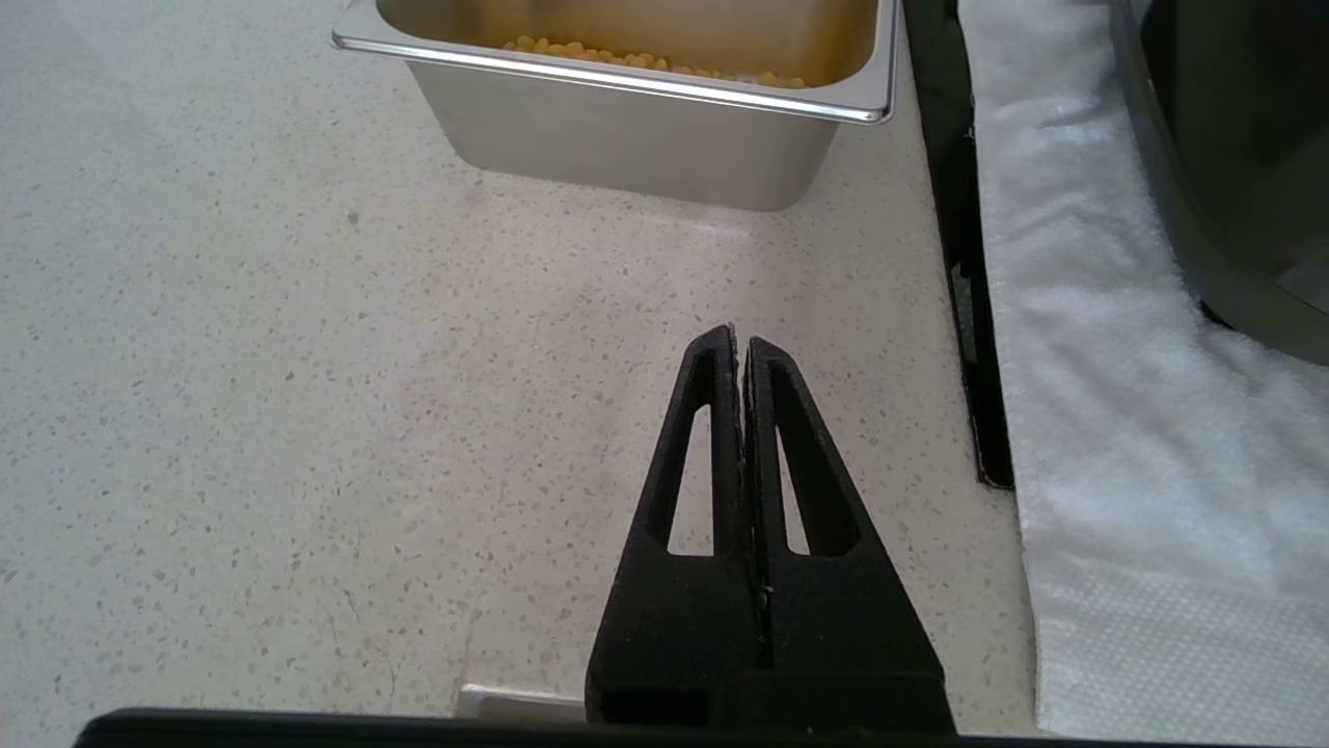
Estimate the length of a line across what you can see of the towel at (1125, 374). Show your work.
Physical span: about 12.6 cm
Opposite edges: (1003, 388), (1292, 356)
Span in the image = sqrt((1292 - 1003)^2 + (388 - 356)^2) = 291 px
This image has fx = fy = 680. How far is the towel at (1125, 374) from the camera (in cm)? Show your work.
Distance from the camera = focal length * physical span / span in the image = 680 * 12.6 / 291 = 29.4 cm
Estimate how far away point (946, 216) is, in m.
0.321
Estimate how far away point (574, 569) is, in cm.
25.7
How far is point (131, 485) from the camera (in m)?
0.273
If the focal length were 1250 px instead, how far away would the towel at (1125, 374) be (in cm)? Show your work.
Distance from the camera = focal length * physical span / span in the image = 1250 * 12.6 / 291 = 54.1 cm
